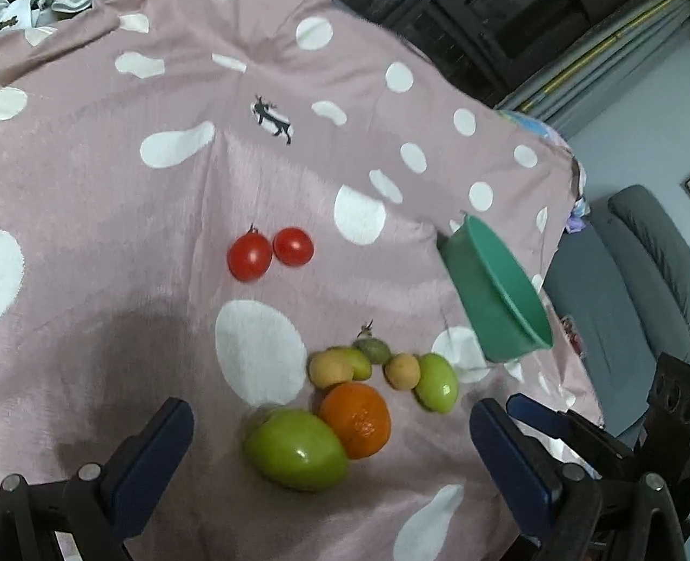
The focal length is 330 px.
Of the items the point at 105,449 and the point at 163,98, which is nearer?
the point at 105,449

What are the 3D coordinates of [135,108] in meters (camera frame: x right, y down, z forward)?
(-0.187, -0.162, 0.228)

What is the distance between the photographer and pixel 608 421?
60.5 cm

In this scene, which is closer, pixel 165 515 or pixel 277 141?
pixel 165 515

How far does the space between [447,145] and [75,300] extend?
73.3 centimetres

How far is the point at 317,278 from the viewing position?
262 mm

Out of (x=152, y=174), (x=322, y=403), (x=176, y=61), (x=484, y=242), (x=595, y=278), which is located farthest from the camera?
(x=595, y=278)

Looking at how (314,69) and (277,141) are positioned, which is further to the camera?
(314,69)

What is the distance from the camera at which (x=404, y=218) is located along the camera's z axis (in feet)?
1.236

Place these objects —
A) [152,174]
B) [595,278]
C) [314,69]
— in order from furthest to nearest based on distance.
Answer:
[595,278], [314,69], [152,174]

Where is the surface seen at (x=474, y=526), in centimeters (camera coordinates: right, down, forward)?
(10.8, 19.6, 19.8)

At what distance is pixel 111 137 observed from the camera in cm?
19.5

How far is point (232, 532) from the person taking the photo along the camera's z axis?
3.59 inches

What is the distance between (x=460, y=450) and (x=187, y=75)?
0.486m

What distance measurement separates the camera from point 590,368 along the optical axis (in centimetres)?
68.5

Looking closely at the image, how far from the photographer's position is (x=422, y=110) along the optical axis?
0.634 m

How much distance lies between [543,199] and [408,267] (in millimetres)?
622

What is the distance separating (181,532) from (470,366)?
0.913ft

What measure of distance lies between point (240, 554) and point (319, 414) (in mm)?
90

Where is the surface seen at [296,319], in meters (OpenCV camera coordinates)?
(-0.033, 0.026, 0.223)

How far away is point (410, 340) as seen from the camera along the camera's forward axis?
290mm

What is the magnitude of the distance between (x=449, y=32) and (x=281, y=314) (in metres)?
1.401

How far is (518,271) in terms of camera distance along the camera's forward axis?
47.4 cm
